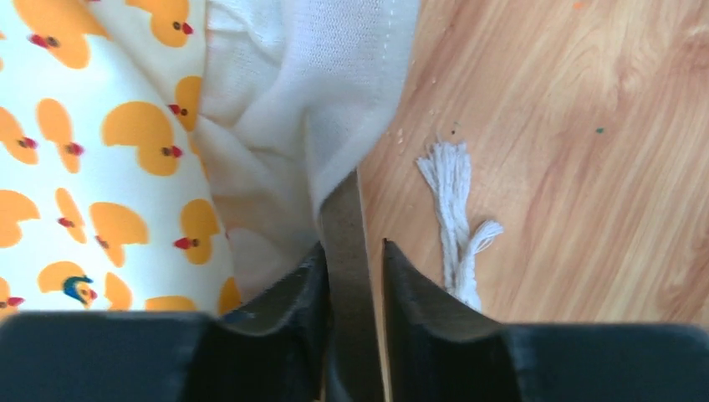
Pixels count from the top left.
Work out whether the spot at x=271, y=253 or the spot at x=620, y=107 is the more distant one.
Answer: The spot at x=620, y=107.
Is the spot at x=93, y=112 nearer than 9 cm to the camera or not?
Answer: Nope.
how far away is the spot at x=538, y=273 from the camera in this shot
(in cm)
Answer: ~21.6 cm.
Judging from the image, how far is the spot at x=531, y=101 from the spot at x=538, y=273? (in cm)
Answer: ~10.2 cm.
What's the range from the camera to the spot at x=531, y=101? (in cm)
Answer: ~21.3 cm.
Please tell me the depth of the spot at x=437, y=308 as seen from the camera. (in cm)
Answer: ~8.1 cm.
